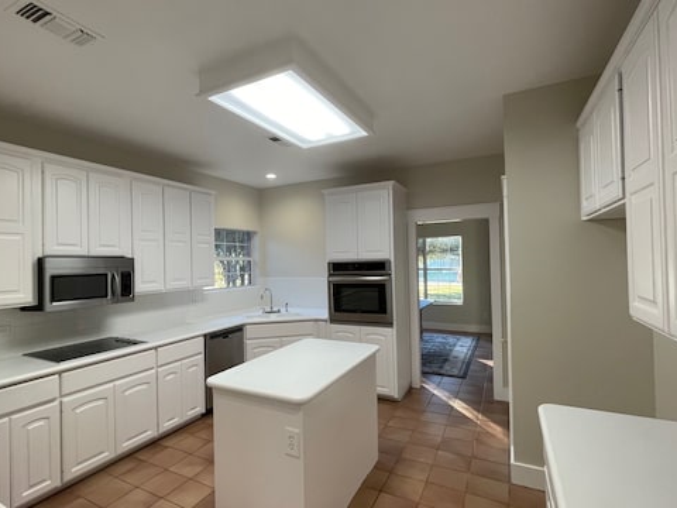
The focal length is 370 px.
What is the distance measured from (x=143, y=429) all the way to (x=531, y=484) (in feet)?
9.44

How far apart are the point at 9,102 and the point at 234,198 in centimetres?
278

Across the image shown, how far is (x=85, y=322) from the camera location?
2.97 metres

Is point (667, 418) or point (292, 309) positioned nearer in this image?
point (667, 418)

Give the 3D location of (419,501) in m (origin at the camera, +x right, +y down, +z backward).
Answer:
(0.50, 1.58, -2.42)

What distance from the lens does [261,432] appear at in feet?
6.21

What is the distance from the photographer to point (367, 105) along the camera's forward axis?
106 inches

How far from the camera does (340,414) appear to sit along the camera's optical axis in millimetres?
2219

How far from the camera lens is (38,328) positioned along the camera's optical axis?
2.63 metres

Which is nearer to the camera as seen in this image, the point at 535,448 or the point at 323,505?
the point at 323,505

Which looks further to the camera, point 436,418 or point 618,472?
point 436,418

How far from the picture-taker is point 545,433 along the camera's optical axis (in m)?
1.45

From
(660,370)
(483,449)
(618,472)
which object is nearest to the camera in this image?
(618,472)

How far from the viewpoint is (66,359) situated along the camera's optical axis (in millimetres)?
2419

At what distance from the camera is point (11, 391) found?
199cm

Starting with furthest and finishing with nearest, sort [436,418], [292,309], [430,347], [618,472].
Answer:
1. [430,347]
2. [292,309]
3. [436,418]
4. [618,472]

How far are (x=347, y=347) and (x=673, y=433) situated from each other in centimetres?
171

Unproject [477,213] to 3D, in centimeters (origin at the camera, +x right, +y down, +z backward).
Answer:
(151, -45, -428)

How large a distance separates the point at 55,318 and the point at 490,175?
4.42m

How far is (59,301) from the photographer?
249 cm

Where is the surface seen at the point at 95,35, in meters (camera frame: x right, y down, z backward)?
(-1.18, -1.06, -1.67)

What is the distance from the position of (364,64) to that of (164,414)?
3103mm

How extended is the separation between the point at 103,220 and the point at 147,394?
1.49 meters
